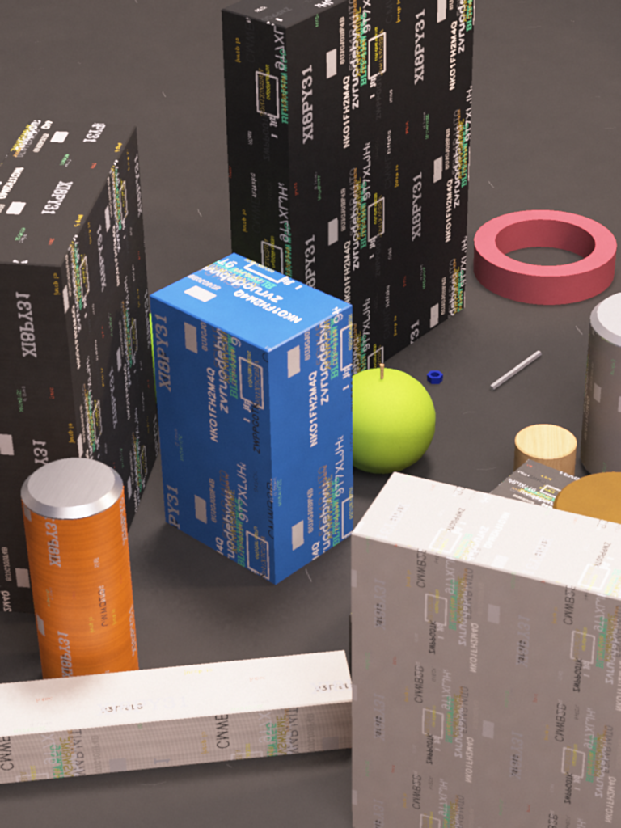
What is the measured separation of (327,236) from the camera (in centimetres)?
122.8

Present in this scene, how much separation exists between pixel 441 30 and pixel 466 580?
20.60 inches

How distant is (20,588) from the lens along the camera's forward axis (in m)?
1.097

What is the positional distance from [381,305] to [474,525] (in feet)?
1.527

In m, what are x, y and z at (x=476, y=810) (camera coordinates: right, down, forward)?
(0.080, 0.192, 0.916)

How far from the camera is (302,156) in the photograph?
1.177 m

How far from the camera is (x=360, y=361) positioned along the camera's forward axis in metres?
1.311

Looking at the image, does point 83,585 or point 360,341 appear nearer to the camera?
point 83,585

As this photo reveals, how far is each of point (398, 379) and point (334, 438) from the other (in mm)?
101

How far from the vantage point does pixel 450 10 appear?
125.2 cm

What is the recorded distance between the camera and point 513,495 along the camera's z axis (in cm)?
111.8

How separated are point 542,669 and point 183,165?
85.4 centimetres

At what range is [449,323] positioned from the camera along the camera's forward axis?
1.381 metres

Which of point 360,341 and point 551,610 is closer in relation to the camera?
point 551,610

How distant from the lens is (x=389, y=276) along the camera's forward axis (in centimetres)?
130.3

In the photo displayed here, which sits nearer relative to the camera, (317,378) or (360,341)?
(317,378)

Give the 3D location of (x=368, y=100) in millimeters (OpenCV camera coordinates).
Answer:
(37, -201, 1212)
